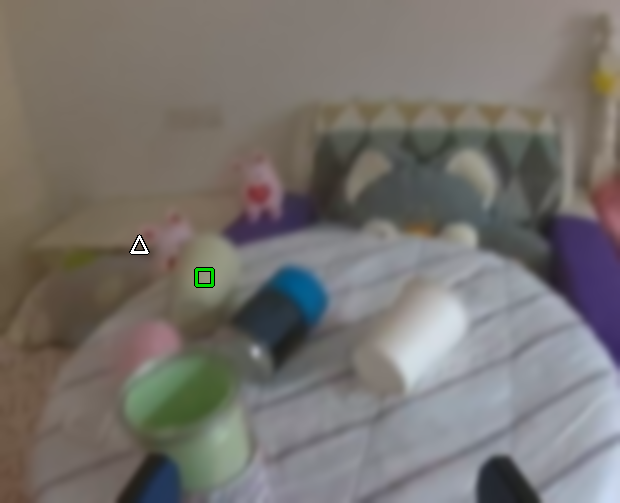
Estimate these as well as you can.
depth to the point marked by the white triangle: 141.8 centimetres
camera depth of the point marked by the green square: 47.6 centimetres
